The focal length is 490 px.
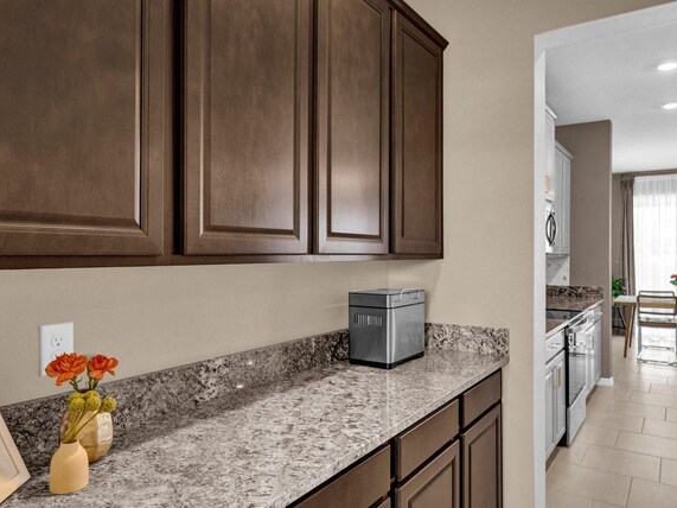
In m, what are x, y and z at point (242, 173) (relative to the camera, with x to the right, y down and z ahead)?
(-0.25, -0.21, 1.28)

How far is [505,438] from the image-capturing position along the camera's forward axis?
216 cm

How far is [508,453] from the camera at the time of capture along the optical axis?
2.15m

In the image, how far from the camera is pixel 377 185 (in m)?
1.85

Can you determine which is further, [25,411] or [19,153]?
[25,411]

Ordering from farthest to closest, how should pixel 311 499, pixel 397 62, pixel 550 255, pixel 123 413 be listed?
pixel 550 255 > pixel 397 62 > pixel 123 413 > pixel 311 499

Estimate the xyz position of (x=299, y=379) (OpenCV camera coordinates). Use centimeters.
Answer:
(-14, 46, 181)

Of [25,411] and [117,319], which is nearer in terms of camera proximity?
[25,411]

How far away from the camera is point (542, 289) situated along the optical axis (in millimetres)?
2184

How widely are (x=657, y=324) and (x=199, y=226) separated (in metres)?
6.67

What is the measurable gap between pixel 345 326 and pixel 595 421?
9.35 ft

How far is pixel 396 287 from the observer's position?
247 centimetres

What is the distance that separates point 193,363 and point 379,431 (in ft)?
2.00

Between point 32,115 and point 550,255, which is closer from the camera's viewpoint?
point 32,115

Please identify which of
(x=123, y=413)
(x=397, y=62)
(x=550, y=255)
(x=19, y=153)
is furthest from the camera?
(x=550, y=255)

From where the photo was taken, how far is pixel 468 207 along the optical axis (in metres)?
2.25

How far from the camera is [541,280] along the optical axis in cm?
216

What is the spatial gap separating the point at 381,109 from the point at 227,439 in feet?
4.21

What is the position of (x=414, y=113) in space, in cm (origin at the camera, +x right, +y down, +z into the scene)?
(33, -60, 209)

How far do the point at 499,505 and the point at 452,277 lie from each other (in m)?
1.03

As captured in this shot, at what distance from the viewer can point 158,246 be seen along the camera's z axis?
3.57 feet

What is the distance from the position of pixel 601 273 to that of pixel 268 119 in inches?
186

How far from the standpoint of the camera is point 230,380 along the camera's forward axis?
1.62 m
